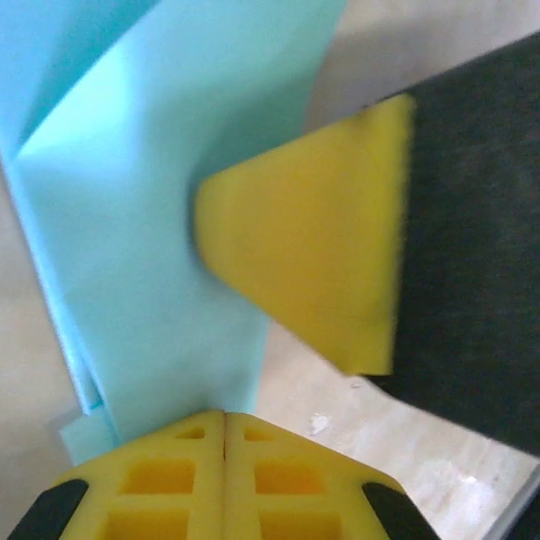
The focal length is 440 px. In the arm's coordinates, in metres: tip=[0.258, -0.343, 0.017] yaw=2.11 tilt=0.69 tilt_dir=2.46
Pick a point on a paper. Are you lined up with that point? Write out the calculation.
Paper: at (119, 101)
Where the gripper would land if lowered straight down: (217, 429)
Error right in the image ≈ -0.020 m
Error up in the image ≈ 0.066 m
Image right, in the arm's axes = (cos(yaw), sin(yaw)) = (cos(2.11), sin(2.11)) = (-0.513, 0.858)
Image up, in the arm's axes = (-sin(yaw), cos(yaw)) = (-0.858, -0.513)
Move = error right * image right + error up * image up = -0.020 * (-0.513, 0.858) + 0.066 * (-0.858, -0.513) = (-0.046, -0.051) m
Goal = tip + move = (0.258, -0.343) + (-0.046, -0.051) = (0.212, -0.394) m
Distance to move = sqrt((-0.046)^2 + (-0.051)^2) = 0.069 m
Lined up (within 0.02 m)? 0.069 >= 0.02, so no
